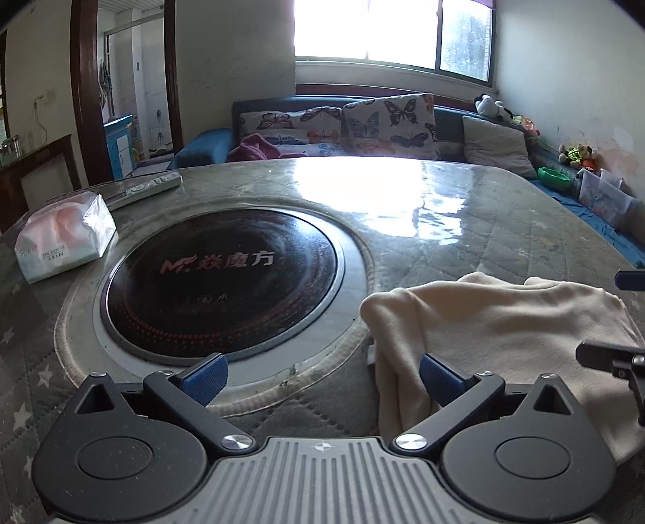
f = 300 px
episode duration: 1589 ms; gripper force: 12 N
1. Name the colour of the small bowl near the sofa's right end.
The small bowl is green.
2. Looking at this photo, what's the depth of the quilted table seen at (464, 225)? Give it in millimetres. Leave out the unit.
334
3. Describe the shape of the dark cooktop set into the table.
The cooktop is round.
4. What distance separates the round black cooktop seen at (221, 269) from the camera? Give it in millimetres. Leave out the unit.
256
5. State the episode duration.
The episode duration is 1589 ms.
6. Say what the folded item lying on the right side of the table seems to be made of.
Soft fabric
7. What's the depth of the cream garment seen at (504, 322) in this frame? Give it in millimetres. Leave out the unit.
170
